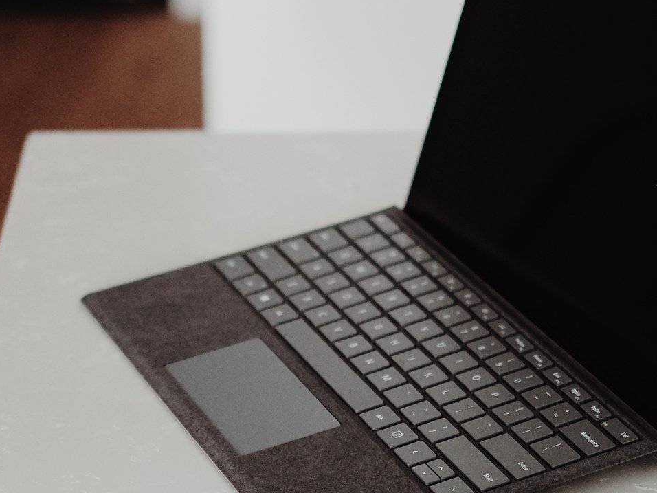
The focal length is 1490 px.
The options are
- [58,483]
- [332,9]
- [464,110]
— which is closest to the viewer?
[58,483]

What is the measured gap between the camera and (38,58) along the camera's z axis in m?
3.22

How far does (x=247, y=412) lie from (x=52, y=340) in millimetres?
148

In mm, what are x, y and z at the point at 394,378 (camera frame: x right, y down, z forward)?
(38, 76, 858)

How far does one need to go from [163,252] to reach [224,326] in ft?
0.38

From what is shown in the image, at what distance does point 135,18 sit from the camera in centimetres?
341

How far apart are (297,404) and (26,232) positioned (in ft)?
0.96

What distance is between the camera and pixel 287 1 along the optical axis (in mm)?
1898

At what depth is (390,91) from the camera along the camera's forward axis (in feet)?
6.31

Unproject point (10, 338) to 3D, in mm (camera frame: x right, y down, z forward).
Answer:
(-194, 56, 902)

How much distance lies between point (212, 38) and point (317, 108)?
0.54 ft

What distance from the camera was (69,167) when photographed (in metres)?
1.13

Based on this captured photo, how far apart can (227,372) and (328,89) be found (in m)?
1.11

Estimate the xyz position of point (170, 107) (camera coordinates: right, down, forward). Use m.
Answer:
(-0.32, -0.28, 3.00)

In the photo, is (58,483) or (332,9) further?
(332,9)

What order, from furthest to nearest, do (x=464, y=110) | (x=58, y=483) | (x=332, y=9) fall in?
(x=332, y=9) > (x=464, y=110) > (x=58, y=483)

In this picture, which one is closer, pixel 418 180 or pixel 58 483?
pixel 58 483

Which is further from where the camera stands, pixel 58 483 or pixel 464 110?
pixel 464 110

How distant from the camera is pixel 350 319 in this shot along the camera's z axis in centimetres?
92

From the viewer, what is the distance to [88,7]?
3.42 metres

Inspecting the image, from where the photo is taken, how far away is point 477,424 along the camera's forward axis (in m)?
0.81

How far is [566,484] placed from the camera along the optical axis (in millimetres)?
778

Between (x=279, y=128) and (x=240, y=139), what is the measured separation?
818mm
